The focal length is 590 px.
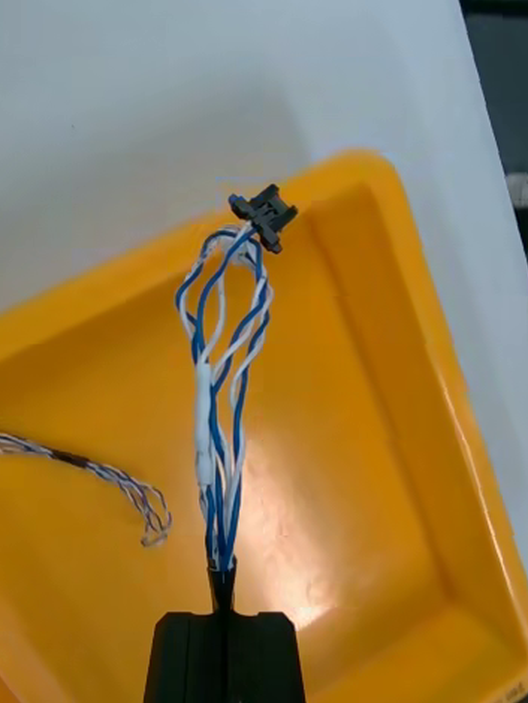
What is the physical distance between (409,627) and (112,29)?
16.28 inches

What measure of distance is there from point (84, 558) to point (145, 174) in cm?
21.0

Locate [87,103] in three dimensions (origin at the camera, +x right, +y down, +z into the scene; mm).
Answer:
(-87, -122, 283)

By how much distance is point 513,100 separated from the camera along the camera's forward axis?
3.724ft

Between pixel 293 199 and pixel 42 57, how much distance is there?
0.457 feet

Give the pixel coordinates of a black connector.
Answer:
(259,213)

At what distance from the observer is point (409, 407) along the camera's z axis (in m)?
0.35

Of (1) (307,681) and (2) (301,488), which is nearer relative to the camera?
(2) (301,488)

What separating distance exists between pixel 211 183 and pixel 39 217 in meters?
0.09

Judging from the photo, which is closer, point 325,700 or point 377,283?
point 377,283

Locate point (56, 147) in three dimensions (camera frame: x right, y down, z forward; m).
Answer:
(-0.102, -0.100, 0.281)

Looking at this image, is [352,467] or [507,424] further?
[507,424]

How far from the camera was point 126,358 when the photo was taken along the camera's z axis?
0.31m

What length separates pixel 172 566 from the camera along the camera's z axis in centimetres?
34.1

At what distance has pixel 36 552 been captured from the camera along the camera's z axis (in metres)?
0.31

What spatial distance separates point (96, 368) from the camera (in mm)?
305

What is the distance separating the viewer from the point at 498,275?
15.70 inches

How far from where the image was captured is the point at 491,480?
33.4 cm
